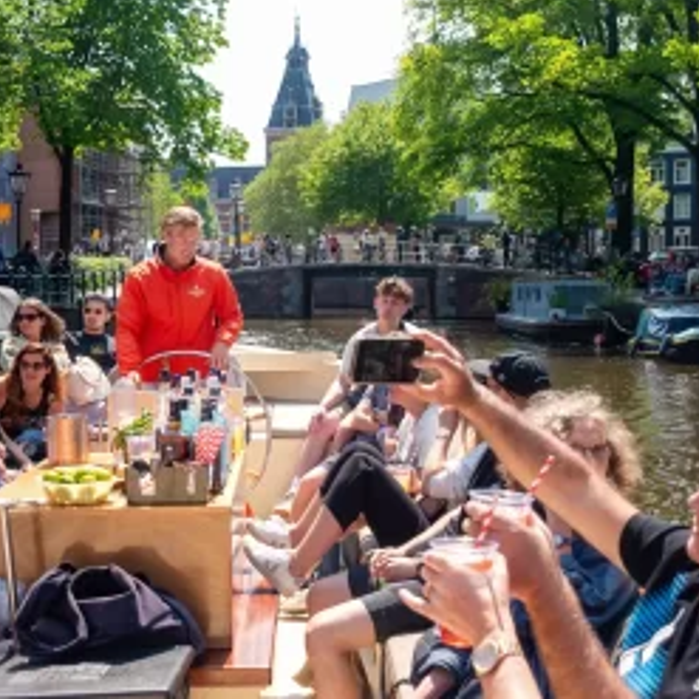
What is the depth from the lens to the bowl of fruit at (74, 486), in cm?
323.0
